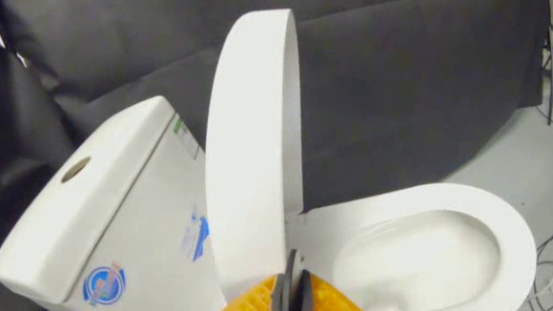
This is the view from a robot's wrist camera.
Tell me if the cistern at (x=111, y=217) is nearer to the camera than 100 millimeters. -> No.
I need to know: is the open bowl at (x=435, y=264) nearer the camera than pixel (x=103, y=137) is? -> No.
Checking: how far is pixel (x=95, y=248) from my camera right now in millimeters? Roughly is fine. -> 231
